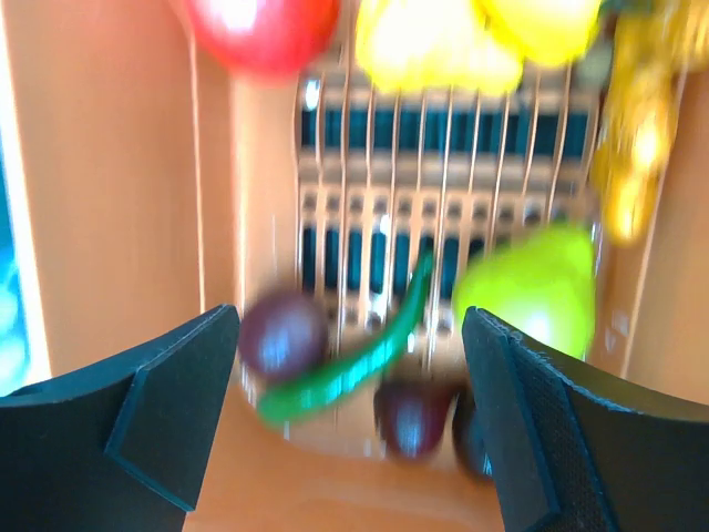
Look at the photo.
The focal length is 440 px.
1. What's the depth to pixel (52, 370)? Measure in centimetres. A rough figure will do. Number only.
17
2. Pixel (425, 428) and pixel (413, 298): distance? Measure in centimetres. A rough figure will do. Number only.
8
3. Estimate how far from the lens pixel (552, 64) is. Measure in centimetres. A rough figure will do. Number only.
25
